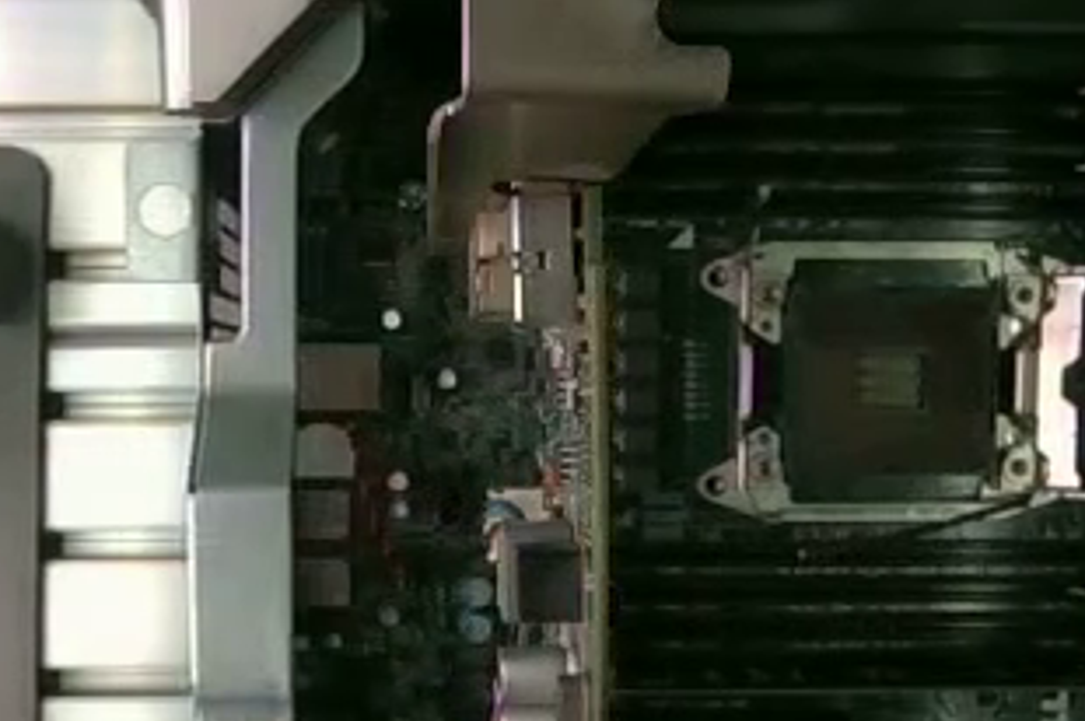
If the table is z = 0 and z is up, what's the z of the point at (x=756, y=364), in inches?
0.8
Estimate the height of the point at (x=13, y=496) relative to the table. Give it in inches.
0.0
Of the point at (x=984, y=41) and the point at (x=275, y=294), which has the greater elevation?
point at (x=275, y=294)
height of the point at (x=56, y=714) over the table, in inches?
0.0
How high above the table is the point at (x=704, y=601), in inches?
0.7
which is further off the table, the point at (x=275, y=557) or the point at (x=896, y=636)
point at (x=275, y=557)
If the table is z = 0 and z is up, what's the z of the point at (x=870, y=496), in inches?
0.7
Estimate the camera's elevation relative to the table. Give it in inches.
15.4
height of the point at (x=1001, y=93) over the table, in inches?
0.7
